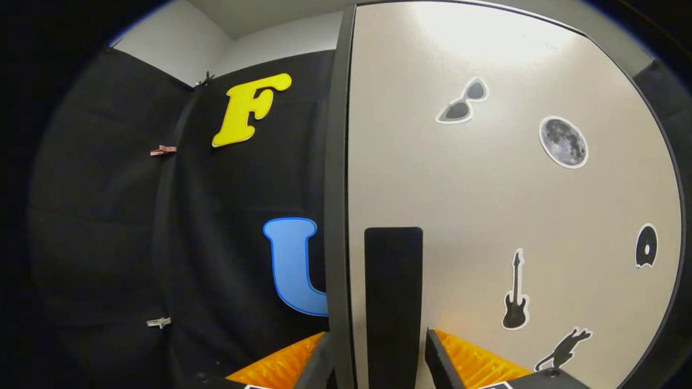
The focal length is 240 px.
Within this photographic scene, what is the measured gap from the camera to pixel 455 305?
0.12 meters

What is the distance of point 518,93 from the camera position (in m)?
0.14

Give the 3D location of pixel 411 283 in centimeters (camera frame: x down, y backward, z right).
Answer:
(6.0, -12.8, 3.9)

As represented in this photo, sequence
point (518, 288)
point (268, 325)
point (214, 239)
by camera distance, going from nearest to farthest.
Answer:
1. point (518, 288)
2. point (268, 325)
3. point (214, 239)

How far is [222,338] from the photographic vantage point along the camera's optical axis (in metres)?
0.63

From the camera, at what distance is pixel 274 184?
675 millimetres

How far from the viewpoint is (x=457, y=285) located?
0.13 metres

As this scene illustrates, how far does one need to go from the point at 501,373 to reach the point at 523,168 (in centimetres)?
14.2

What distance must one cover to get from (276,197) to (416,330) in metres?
0.60

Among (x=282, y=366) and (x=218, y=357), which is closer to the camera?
(x=282, y=366)

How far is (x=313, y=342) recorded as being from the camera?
0.359ft

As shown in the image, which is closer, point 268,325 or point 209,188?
point 268,325

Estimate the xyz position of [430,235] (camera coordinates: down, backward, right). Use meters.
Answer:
(0.029, -0.140, 0.053)

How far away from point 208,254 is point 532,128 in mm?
862

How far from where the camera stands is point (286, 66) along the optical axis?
812 mm

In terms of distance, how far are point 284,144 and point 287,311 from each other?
0.56 meters

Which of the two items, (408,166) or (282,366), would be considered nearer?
(282,366)

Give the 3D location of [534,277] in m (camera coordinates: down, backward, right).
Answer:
(0.058, -0.109, 0.122)

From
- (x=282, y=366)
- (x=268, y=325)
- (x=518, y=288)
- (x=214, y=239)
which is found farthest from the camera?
(x=214, y=239)

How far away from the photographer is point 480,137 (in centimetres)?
14.3

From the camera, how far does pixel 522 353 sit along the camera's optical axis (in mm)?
96

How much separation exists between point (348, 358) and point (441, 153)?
0.573 ft

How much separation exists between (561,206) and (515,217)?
0.131 feet
